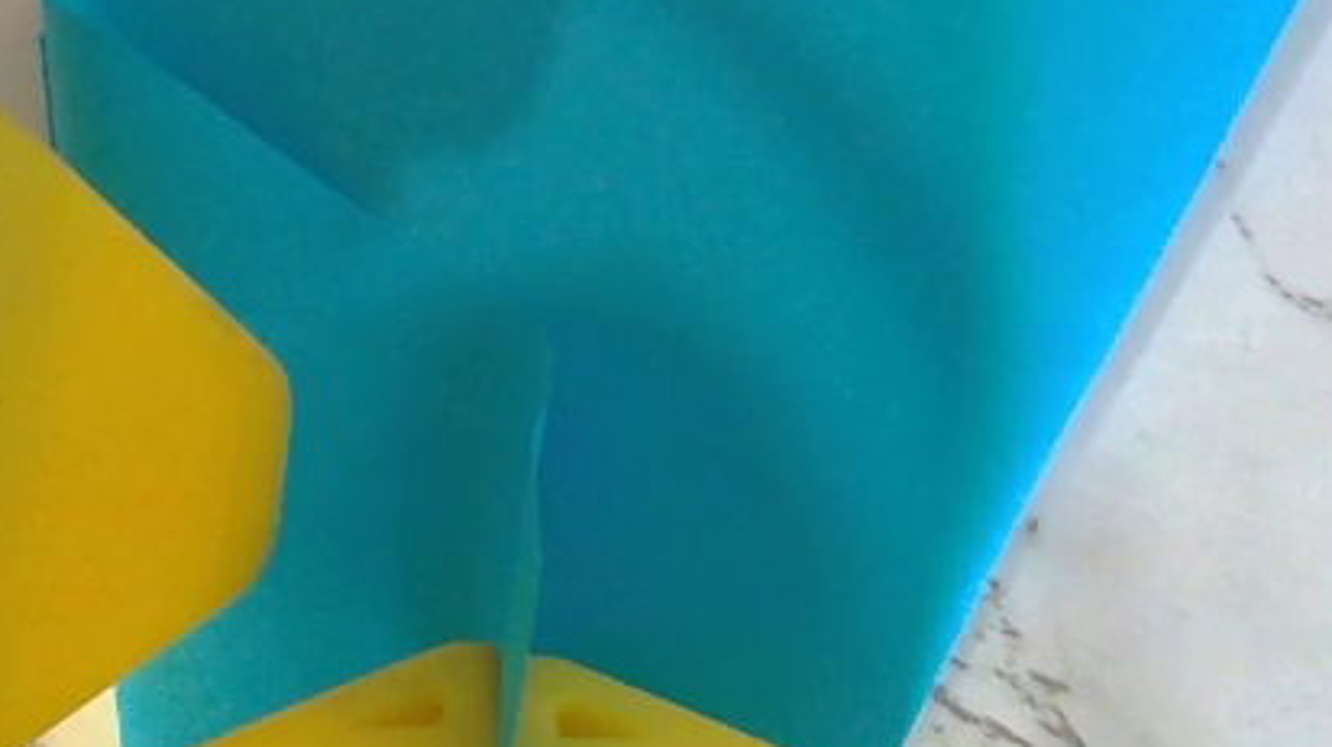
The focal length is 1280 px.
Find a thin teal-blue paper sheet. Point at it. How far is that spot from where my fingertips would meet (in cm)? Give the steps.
Where the fingertips would meet: pixel (502, 721), depth ≈ 9.3 cm
Thin teal-blue paper sheet: pixel (683, 8), depth ≈ 10.3 cm
Ahead = object depth - fingertip depth = 10.3 - 9.3 = 1.0 cm
Right of the fingertips ≈ 1.5 cm
Down from the fingertips ≈ -5.4 cm
Distance = √(ahead² + right² + down²) = √(1.0² + 1.5² + (-5.4)²) = 5.7 cm
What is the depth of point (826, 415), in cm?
9.4
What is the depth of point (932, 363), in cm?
9.3
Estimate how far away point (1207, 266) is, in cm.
9.2
